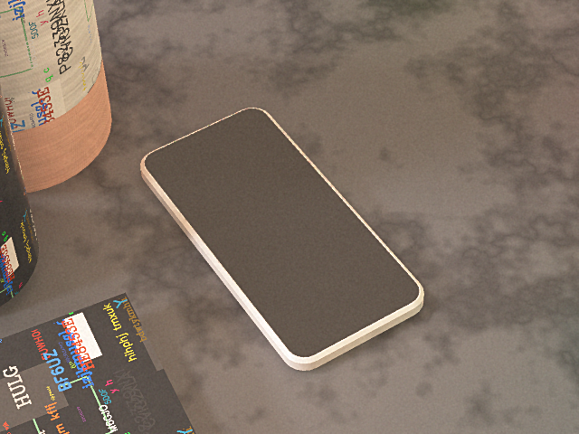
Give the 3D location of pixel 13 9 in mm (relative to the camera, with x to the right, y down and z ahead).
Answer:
(-112, -84, 597)

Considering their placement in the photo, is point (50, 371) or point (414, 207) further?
point (414, 207)

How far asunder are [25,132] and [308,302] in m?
0.15

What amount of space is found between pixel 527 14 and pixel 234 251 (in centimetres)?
21.7

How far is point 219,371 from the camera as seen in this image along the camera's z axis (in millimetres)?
609

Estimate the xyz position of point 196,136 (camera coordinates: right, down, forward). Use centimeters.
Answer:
(-4.3, -3.7, 68.6)

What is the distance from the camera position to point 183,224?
0.65 metres

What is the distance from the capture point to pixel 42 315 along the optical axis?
0.63 m

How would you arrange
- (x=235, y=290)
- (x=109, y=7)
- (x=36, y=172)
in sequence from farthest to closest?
(x=109, y=7) → (x=36, y=172) → (x=235, y=290)

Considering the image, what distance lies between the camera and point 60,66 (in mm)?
634

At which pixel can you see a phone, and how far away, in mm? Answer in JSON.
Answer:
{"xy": [281, 238], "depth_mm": 644}

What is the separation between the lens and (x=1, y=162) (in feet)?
1.91

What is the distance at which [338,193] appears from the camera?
66.2cm

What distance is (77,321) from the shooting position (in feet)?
1.98

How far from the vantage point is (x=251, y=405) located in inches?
23.52

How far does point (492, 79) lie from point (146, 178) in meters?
0.18

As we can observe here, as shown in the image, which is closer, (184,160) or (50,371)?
(50,371)

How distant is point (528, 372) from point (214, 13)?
0.26 metres
